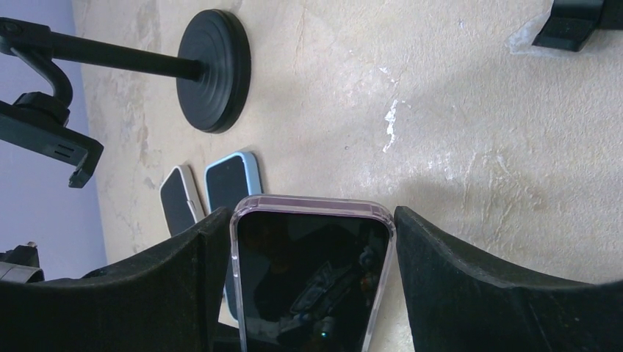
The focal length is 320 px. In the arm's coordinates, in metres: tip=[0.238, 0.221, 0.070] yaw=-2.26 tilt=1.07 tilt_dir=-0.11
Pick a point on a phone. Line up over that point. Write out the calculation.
Phone: at (312, 243)
Going straight down, the gripper lands at: (314, 213)
Offset right in the picture ≈ -0.001 m
Offset up in the picture ≈ -0.014 m
Picture right, in the arm's axes = (cos(yaw), sin(yaw)) = (cos(-2.26), sin(-2.26)) = (-0.636, -0.772)
Picture up, in the arm's axes = (-sin(yaw), cos(yaw)) = (0.772, -0.636)
Move = offset right × picture right + offset up × picture up = -0.001 × (-0.636, -0.772) + (-0.014) × (0.772, -0.636) = (-0.010, 0.010) m
New position = tip + move = (0.238, 0.221) + (-0.010, 0.010) = (0.228, 0.231) m
Distance to move = √((-0.010)² + 0.010²) = 0.014 m
Lined up already (within 0.02 m)? 0.014 < 0.02, so yes
